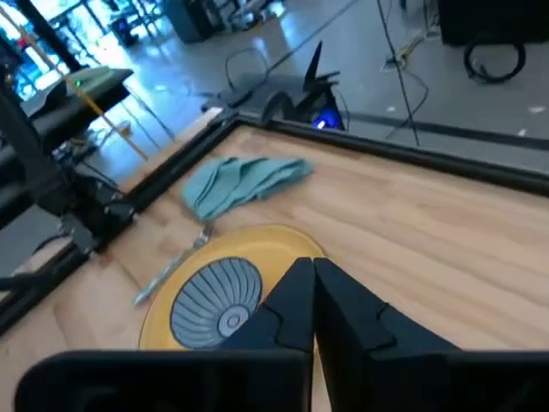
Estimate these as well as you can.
[INFO] closest to lens, the spot at pixel (359, 113) or the spot at pixel (156, 278): the spot at pixel (156, 278)
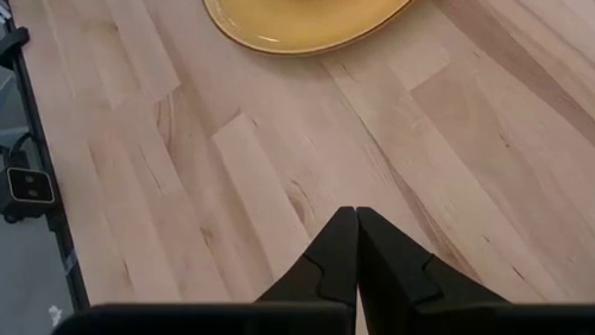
[INFO] closest to lens, the spot at pixel (214, 113) or the spot at pixel (385, 276): the spot at pixel (385, 276)
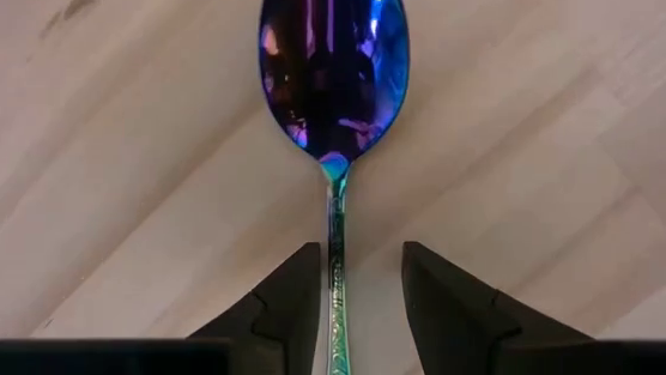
[INFO] closest to lens, the spot at pixel (88, 245) or the spot at pixel (440, 286): the spot at pixel (440, 286)
